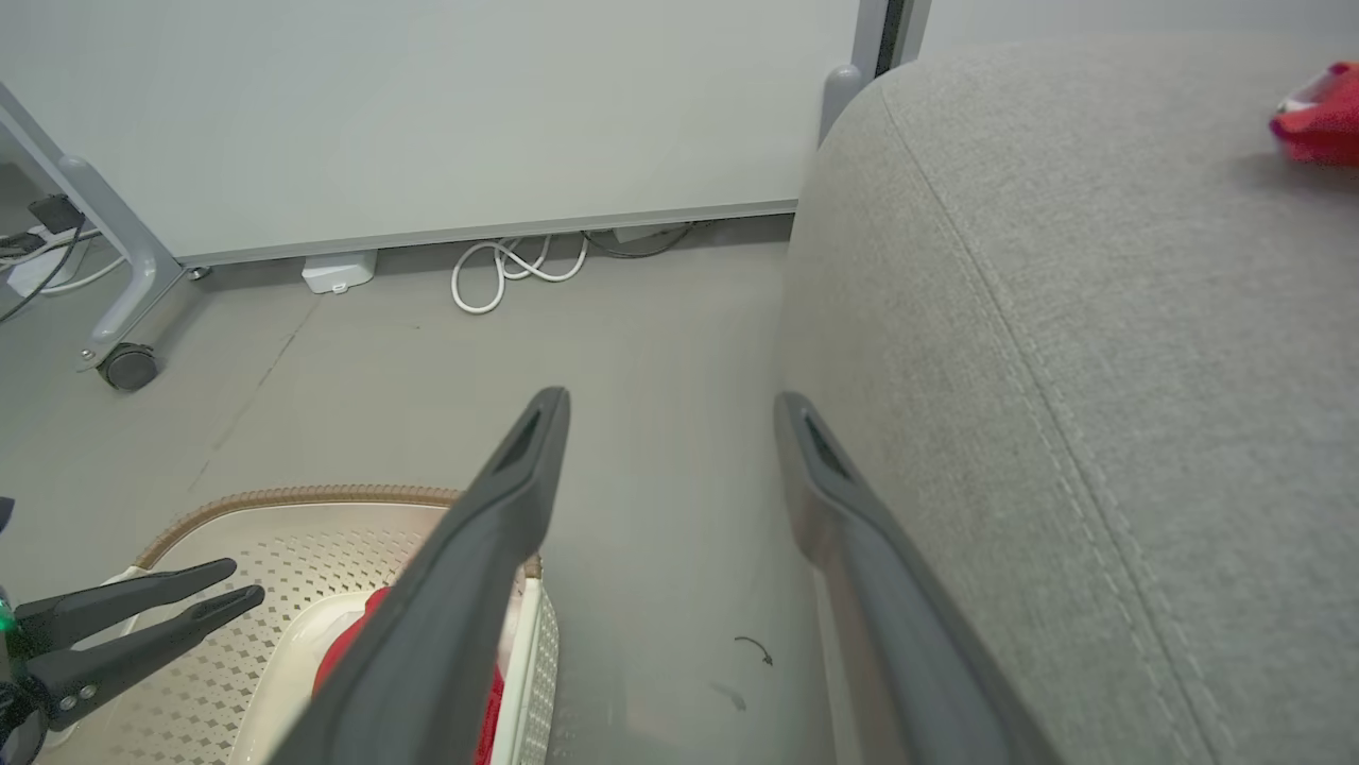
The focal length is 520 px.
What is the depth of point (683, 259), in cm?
74.7
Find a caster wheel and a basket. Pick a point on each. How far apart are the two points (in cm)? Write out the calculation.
Caster wheel: pixel (130, 370), depth ≈ 64.7 cm
Basket: pixel (319, 540), depth ≈ 39.0 cm
Offset in the image plane ≈ 46.2 cm
Depth offset = 64.7 - 39.0 = 25.7 cm
Total distance = √(offset in the image plane² + depth offset²) = √(46.2² + 25.7²) = 52.9 cm
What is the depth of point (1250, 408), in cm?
12.4
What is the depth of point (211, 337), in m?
0.717
